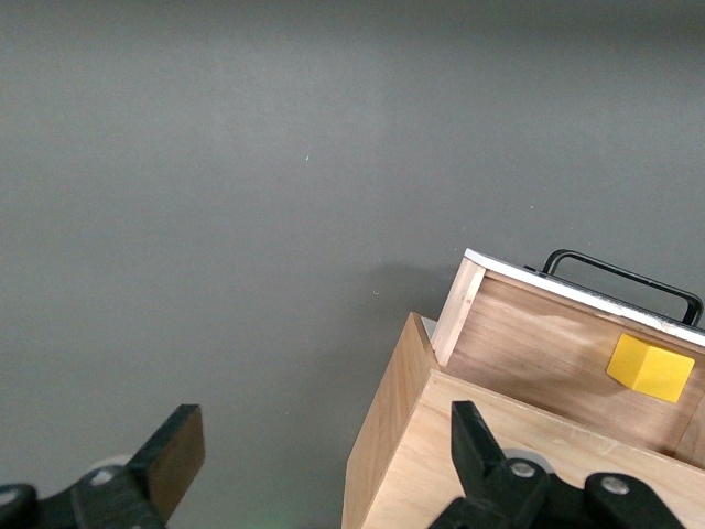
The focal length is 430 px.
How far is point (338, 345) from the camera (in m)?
0.613
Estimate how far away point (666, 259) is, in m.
0.575
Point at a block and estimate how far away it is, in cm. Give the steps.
Pixel: (650, 367)
Edge pixels: (640, 393), (657, 346)
Size in the image = sqrt((657 - 640)^2 + (393 - 346)^2) = 50 px
True size: about 5.1 cm
Distance from the camera = focal length * true size / size in the image = 430 * 5.1 / 50 = 43.9 cm
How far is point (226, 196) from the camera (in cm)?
58.0
